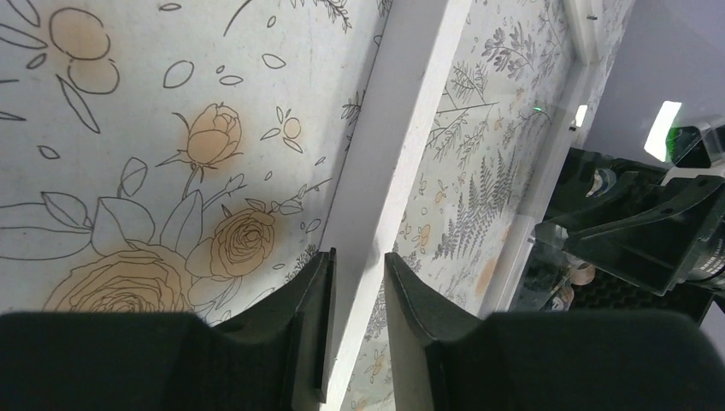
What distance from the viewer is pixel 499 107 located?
0.276 m

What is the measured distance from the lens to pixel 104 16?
79 mm

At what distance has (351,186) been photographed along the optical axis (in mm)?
157

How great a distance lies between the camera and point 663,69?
61.2 cm

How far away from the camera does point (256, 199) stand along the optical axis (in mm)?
128

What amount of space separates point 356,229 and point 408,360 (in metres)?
0.083

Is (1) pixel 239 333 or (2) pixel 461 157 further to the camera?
(2) pixel 461 157

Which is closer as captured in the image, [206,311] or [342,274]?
[206,311]

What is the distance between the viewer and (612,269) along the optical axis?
0.301 meters

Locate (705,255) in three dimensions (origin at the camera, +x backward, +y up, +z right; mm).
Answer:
(-303, -38, 285)

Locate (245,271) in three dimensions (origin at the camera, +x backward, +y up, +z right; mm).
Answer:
(-135, -23, -44)

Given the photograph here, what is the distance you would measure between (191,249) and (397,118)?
0.290ft

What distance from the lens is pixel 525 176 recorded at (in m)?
0.398

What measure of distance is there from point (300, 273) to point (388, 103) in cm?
7.7

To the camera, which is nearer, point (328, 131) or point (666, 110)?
point (328, 131)

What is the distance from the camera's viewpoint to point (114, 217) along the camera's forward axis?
0.309ft

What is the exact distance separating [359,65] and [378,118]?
0.072 ft

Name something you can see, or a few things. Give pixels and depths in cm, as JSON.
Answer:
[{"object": "rail", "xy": [402, 128], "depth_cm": 14.4}]
